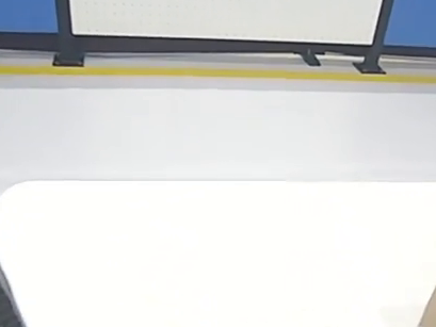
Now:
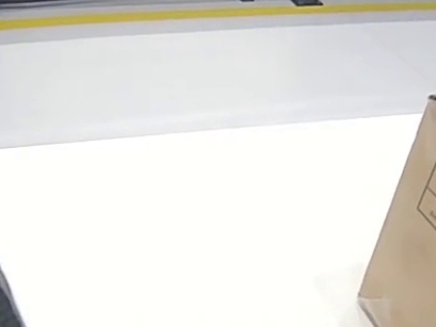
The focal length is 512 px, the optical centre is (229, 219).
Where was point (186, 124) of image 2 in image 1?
[248, 174]
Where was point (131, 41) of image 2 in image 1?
[203, 93]
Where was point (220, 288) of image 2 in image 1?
[299, 310]
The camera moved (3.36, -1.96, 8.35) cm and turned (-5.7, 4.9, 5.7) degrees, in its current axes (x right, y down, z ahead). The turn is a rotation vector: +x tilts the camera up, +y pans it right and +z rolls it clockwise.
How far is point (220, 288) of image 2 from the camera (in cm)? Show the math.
Match in image 1: (299, 310)
Lens distortion: small
Corrected for the turn = (299, 310) rotated by (5.7, -4.9, -5.7) degrees = (260, 253)
Shift in x = 260 - 220 = 40 px
Pixels from centre = 260 - 229 = 31 px
Depth = (focal length × move right - pixels from centre × move ahead) / shift = (512 × 3.36 - 31 × 8.35) / 40 = (1720.32 - 258.85) / 40 = 1461.47 / 40 = 36.5 cm
